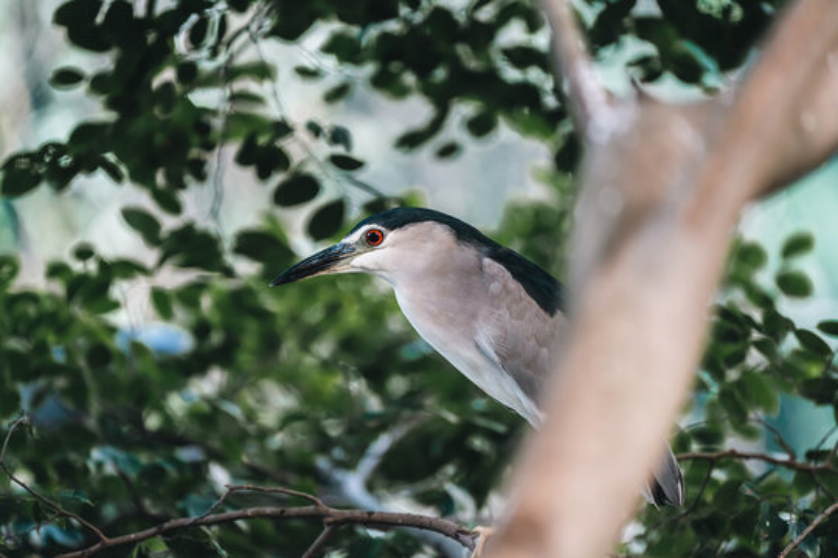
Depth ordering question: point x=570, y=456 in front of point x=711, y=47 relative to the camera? Yes
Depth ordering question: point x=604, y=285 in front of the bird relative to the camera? Yes
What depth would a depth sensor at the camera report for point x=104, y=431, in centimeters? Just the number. 156
